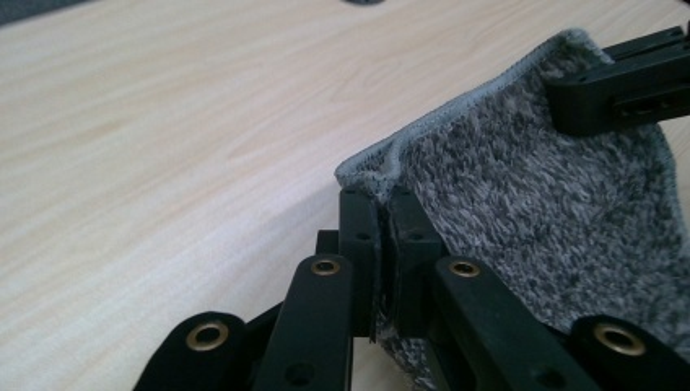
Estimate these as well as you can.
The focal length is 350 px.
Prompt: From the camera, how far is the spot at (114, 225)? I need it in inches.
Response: 6.7 inches

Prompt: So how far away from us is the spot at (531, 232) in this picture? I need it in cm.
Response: 14.1 centimeters

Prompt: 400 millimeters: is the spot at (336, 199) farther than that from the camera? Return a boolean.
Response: false

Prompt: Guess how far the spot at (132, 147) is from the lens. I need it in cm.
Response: 19.4 centimeters

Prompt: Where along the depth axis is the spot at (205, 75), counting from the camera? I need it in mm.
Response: 226 millimeters

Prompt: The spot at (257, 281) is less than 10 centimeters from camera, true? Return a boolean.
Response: false

